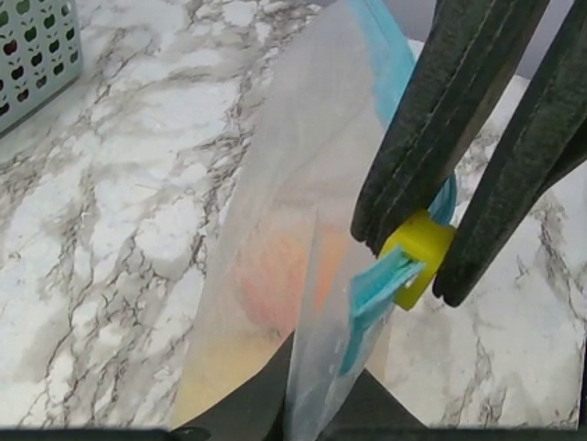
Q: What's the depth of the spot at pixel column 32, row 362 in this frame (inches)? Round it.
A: 14
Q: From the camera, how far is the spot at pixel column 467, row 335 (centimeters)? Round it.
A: 39
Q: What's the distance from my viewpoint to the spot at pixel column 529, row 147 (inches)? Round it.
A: 3
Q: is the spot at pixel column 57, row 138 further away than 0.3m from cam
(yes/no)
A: yes
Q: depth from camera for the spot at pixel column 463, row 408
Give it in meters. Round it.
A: 0.36
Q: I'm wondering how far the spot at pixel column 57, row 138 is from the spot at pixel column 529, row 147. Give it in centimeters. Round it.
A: 48
